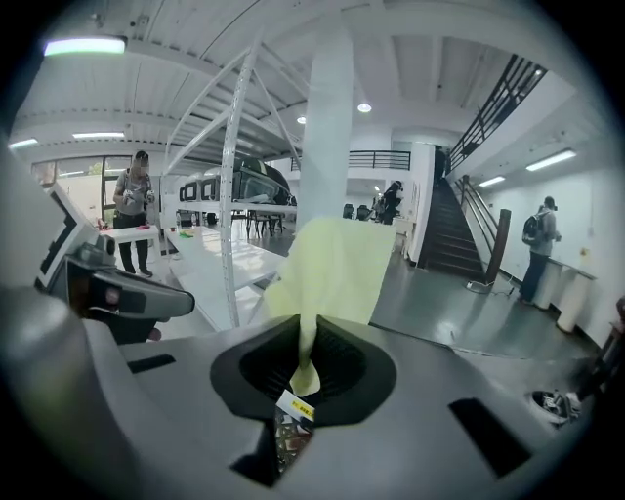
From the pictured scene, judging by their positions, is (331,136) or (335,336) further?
(331,136)

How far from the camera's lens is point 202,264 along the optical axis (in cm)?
88.9

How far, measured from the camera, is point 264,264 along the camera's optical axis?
40.19 inches

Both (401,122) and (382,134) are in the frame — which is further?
(382,134)

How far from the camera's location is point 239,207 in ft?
1.99

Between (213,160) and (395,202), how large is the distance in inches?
135.21

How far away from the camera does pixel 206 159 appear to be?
107.6cm

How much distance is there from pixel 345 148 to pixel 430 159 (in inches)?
89.73

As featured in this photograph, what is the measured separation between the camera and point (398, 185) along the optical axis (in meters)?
2.93

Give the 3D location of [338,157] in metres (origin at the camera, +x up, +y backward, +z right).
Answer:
(0.517, -0.794, 0.170)

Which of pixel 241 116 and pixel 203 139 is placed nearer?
pixel 241 116

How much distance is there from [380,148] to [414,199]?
371.0 centimetres

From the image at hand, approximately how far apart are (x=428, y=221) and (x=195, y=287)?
11.309 feet

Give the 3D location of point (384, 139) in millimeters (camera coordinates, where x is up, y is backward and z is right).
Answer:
(4263, -4821, 3007)

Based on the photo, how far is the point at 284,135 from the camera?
0.72 meters

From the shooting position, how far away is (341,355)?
0.230 feet

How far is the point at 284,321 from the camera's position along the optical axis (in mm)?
93
